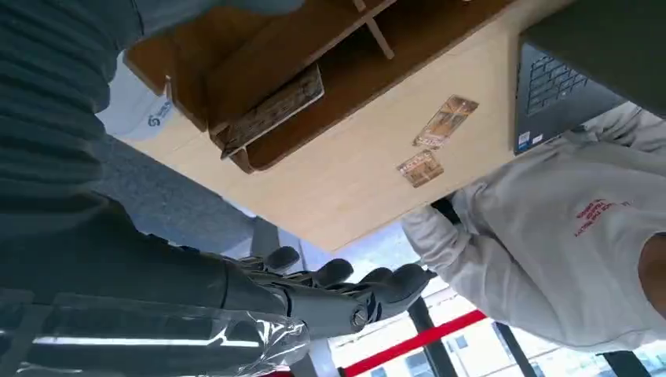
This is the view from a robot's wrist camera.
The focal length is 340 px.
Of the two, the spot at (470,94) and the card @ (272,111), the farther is the spot at (470,94).
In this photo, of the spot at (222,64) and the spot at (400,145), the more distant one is the spot at (400,145).
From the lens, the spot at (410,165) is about 50.9 cm away.
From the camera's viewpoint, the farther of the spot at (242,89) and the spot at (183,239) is the spot at (183,239).
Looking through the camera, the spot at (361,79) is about 18.4 cm away.
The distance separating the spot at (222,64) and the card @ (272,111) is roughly 7.8 cm.
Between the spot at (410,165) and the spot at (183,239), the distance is 170.3 cm.
